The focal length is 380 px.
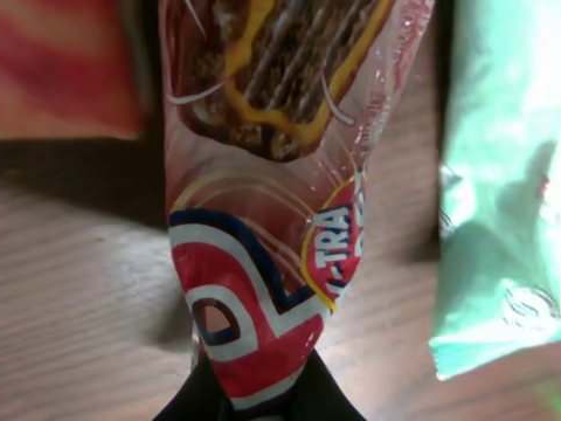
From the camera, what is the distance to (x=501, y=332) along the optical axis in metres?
0.114

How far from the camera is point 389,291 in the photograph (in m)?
0.139

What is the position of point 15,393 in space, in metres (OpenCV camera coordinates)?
(-0.087, 0.060, 0.118)

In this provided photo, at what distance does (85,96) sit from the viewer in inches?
3.18

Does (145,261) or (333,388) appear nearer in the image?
(333,388)

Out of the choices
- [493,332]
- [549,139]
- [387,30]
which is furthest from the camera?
[493,332]

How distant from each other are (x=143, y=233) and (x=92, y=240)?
0.013 m

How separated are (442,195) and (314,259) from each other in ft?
0.237

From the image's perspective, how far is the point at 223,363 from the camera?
64 millimetres

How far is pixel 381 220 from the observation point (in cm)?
12.3

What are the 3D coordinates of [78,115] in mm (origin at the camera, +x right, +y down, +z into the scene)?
(-46, -22, 83)

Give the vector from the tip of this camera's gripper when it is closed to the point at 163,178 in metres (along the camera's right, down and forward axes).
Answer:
(-0.023, -0.042, 0.003)

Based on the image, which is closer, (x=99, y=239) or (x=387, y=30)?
(x=387, y=30)

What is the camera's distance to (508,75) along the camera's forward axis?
0.089m

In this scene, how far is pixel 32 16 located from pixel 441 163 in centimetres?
10.9

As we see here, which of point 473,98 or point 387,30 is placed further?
point 473,98

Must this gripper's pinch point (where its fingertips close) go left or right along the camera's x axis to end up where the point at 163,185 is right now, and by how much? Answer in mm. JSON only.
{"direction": "left", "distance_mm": 23}

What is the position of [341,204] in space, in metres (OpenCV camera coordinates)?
(0.010, -0.001, 0.064)

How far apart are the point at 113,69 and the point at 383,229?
0.297 feet

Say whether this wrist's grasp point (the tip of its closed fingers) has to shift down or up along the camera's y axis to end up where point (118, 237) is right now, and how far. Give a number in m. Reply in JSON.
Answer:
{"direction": "up", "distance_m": 0.026}

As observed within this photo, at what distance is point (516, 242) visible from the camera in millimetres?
107

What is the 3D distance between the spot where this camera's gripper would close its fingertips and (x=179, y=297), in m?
0.033

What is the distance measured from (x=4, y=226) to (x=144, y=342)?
0.056 meters

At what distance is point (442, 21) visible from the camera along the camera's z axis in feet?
0.320

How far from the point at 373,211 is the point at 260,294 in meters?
0.067

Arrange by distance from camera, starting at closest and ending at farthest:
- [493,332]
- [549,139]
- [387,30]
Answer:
[387,30]
[549,139]
[493,332]

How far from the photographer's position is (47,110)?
8.0 centimetres
